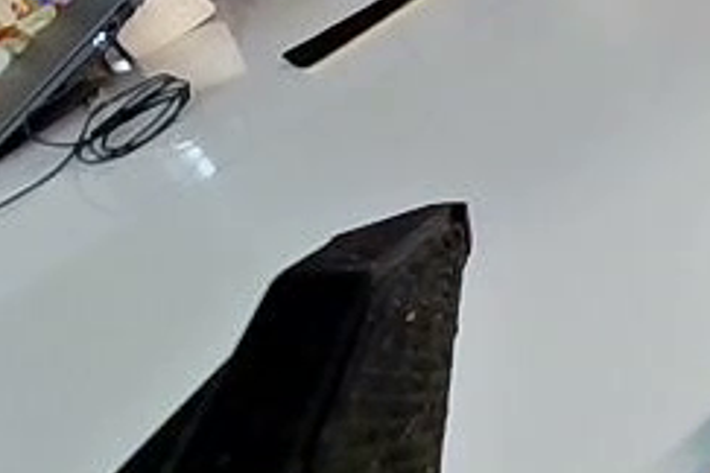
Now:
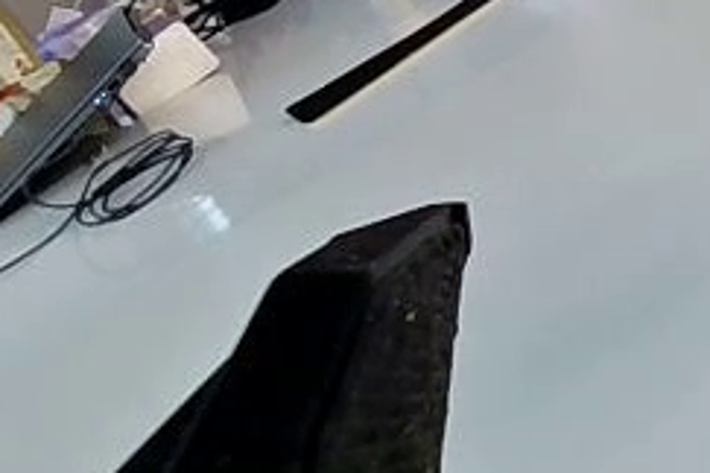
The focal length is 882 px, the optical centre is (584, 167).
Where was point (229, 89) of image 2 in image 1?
[224, 36]
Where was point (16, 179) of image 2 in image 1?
[14, 119]
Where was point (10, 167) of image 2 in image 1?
[7, 108]
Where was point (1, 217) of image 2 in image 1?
[1, 154]
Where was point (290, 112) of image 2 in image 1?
[287, 58]
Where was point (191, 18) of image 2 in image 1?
out of view
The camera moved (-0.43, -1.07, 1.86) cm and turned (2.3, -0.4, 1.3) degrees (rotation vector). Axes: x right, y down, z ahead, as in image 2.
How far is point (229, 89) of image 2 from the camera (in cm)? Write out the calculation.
Match in image 1: (224, 36)
Lens distortion: small
Corrected for the turn = (224, 36) rotated by (-2.3, 0.4, -1.3) degrees = (230, 80)
Shift in y = 80 - 89 = -9 px, too small to triangulate
Estimated depth ~ 80.7 cm
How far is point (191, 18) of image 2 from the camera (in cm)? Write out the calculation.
Match in image 1: out of view, so can't triangulate
Estimated depth ~ 102.4 cm
